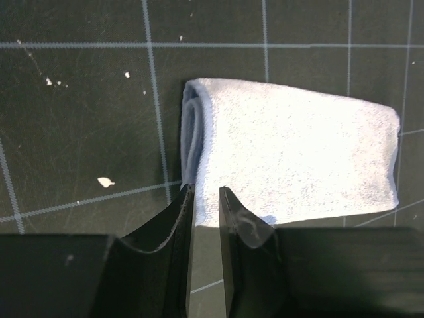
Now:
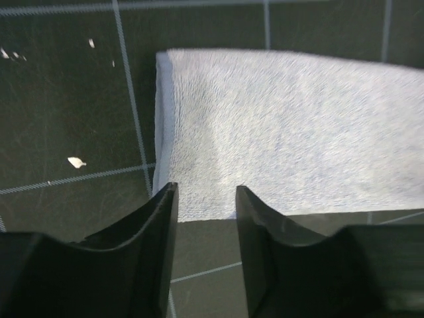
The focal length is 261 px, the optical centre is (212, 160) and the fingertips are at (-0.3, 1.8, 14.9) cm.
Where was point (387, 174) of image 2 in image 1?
[359, 184]
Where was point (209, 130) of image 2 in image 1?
[233, 145]
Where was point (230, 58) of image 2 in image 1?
[246, 86]
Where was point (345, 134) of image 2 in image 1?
[328, 152]
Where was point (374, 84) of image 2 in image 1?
[346, 113]
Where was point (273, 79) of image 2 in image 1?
[278, 106]
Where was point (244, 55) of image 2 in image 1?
[256, 85]
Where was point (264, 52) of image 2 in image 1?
[268, 84]
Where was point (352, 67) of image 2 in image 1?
[331, 99]
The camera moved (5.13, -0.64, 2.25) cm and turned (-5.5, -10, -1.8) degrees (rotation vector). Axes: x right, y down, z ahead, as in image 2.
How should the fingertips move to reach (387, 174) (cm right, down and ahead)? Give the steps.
Match in image 1: (359, 184)
Lens distortion: small
Without the rotation = (359, 184) rotated by (5.5, 10, 1.8) degrees = (425, 166)
Parallax in x = 425 - 387 = 38 px
Pixels from centre = 425 - 212 = 213 px
Depth = (focal length * move right - pixels from centre * move ahead) / parallax = (261 * 5.13 - 213 * 2.25) / 38 = (1338.93 - 479.25) / 38 = 859.68 / 38 = 22.6 cm
Right of the camera: about 15.3 cm
Down from the camera: about 1.2 cm
From the fingertips = (right, down, depth) - fingertips = (15.3, 1.2, 22.6) - (-0.3, 1.8, 14.9) = (15.6, -0.6, 7.7) cm
Is that point where the fingertips would close? no
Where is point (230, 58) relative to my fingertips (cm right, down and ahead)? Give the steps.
Match in image 1: (246, 86)
Lens distortion: small
Without the rotation = (246, 86) rotated by (5.5, 10, 1.8) degrees = (299, 56)
Parallax in x = 299 - 230 = 69 px
Pixels from centre = 299 - 212 = 87 px
Depth = (focal length * move right - pixels from centre * move ahead) / parallax = (261 * 5.13 - 87 * 2.25) / 69 = (1338.93 - 195.75) / 69 = 1143.18 / 69 = 16.6 cm
Right of the camera = (x - centre x) * depth / focal length = (230 - 212) * 16.6 / 261 = 1.1 cm
Down from the camera = (y - centre y) * depth / focal length = (58 - 160) * 16.6 / 261 = -6.5 cm
From the fingertips = (right, down, depth) - fingertips = (1.1, -6.5, 16.6) - (-0.3, 1.8, 14.9) = (1.4, -8.3, 1.7) cm
Is that point where the fingertips would close? no
